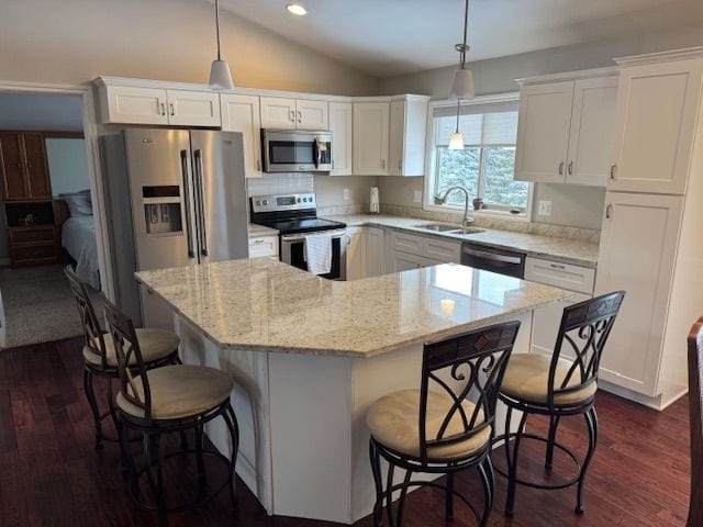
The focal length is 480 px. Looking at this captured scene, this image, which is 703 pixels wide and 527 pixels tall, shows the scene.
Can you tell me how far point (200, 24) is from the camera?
14.3 feet

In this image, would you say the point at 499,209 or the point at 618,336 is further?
the point at 499,209

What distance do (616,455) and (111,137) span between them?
4109mm

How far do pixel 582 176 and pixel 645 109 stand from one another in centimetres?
67

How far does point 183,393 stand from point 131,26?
3496 mm

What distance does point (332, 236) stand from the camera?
4.66 metres

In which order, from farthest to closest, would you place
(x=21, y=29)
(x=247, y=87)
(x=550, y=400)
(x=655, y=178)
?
(x=247, y=87) > (x=21, y=29) > (x=655, y=178) > (x=550, y=400)

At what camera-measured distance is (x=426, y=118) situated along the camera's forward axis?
16.2 feet

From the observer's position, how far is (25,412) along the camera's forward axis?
3.02 metres

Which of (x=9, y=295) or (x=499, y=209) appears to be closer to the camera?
(x=499, y=209)

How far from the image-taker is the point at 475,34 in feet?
12.7

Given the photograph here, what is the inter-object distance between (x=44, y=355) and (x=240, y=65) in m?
3.09

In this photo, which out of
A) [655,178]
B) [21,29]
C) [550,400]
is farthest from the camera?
[21,29]

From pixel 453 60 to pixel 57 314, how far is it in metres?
4.60

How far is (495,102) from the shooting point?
169 inches

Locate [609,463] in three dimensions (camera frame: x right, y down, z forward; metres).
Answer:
(1.35, 1.05, 2.53)

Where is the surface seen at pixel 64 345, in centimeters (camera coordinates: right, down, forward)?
(-243, 69, 407)

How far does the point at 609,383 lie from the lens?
3.32m

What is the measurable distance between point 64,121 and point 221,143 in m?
4.44

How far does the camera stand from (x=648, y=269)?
2.93m

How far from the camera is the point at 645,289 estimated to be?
2.96 metres

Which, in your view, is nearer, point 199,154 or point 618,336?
point 618,336

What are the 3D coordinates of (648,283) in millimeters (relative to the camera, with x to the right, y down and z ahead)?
(1810, 124, 2939)
